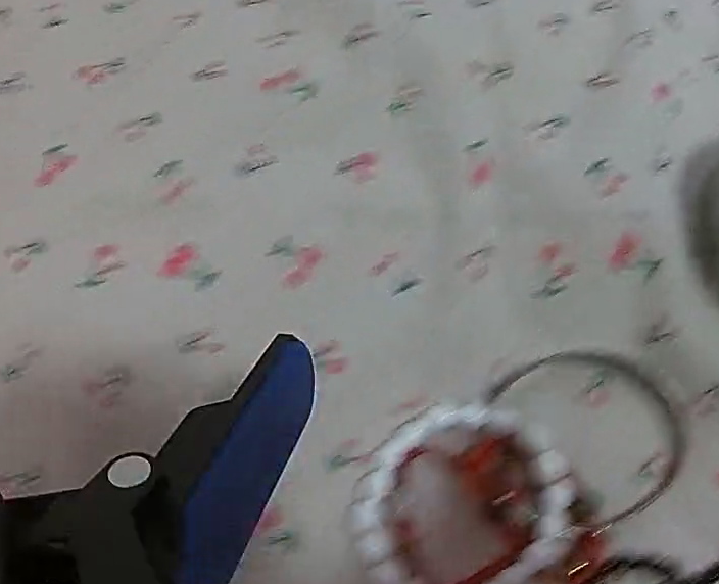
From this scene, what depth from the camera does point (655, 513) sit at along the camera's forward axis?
0.593 ft

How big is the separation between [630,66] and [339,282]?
14.7 cm

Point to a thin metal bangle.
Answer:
(621,427)

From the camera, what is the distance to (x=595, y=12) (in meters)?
0.24

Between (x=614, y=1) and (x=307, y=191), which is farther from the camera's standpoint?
(x=614, y=1)

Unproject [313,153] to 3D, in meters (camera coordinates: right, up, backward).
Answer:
(-0.017, 0.046, -0.213)

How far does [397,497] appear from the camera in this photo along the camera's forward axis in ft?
0.60

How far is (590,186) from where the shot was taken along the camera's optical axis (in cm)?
20.8

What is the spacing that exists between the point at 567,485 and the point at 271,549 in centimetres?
9.2

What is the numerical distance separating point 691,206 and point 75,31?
254 millimetres

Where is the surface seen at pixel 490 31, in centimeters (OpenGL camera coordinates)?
(5.0, 10.3, -23.0)

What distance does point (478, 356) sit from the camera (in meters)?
0.20

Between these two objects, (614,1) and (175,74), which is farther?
(614,1)

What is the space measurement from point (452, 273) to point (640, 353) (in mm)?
69

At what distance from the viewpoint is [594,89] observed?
0.22 meters

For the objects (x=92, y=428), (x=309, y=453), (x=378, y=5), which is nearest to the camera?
(x=92, y=428)

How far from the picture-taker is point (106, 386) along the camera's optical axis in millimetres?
171

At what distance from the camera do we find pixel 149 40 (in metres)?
0.23

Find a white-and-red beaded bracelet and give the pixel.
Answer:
[461, 513]
